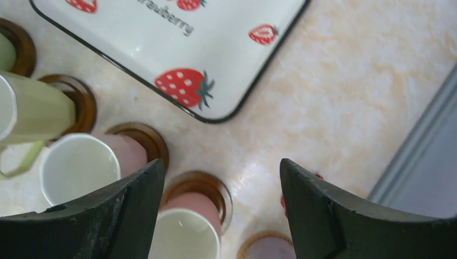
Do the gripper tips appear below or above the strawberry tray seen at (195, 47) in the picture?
In the picture, the gripper tips are below the strawberry tray seen at (195, 47).
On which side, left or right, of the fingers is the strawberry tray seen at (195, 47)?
Relative to the gripper, the strawberry tray seen at (195, 47) is on the left.
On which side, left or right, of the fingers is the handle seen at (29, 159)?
Relative to the gripper, the handle seen at (29, 159) is on the left.
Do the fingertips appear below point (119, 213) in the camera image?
No.
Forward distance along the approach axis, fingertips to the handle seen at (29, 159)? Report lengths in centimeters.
The forward offset of the handle seen at (29, 159) from the gripper's fingertips along the approach axis is 10.1 cm.
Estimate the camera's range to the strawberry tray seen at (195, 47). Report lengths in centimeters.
The strawberry tray seen at (195, 47) sits 34.7 cm from the camera.
